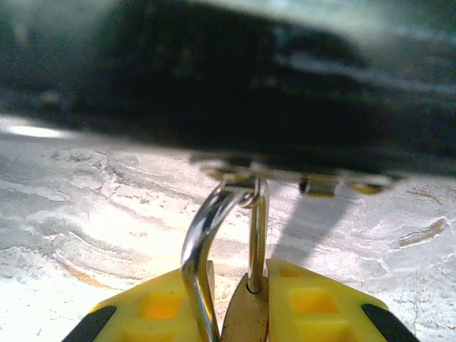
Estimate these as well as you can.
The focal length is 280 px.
Can you tell me how I should move the hand, sideways, vertically and forward or back, to get to the metal hasp at (229,199)?
A) left by 0.002 m, up by 0.038 m and back by 0.014 m
B) left by 0.002 m, down by 0.038 m and back by 0.014 m
-> A
